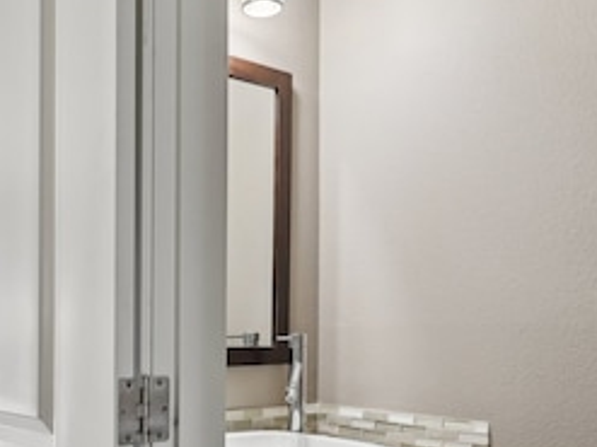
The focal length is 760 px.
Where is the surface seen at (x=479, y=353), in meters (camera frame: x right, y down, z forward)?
(0.40, 0.30, 1.86)

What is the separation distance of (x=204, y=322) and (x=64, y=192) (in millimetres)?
254

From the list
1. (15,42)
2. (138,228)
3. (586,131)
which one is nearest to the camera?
(138,228)

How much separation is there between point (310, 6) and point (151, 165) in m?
1.42

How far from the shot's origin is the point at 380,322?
2035mm

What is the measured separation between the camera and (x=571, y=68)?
181 cm

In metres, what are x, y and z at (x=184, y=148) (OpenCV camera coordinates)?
(-0.15, -0.09, 0.99)

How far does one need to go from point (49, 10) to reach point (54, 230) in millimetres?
313

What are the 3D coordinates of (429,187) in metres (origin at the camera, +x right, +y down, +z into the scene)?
(0.29, -0.08, 1.99)

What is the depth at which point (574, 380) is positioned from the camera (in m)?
1.71

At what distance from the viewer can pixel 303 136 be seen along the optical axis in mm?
2197

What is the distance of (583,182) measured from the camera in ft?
5.76

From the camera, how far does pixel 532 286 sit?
5.90ft

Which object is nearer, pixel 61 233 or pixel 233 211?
pixel 61 233

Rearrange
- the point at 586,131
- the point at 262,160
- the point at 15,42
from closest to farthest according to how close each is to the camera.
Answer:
1. the point at 15,42
2. the point at 586,131
3. the point at 262,160

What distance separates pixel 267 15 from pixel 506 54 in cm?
57

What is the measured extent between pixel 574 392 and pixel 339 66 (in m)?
1.02

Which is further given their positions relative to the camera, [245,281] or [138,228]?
[245,281]

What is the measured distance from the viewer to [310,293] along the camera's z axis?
2.15 metres

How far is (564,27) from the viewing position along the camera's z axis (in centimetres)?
183

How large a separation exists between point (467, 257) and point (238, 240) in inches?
21.2

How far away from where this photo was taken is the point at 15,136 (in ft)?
3.62

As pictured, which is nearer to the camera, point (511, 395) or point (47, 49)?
point (47, 49)
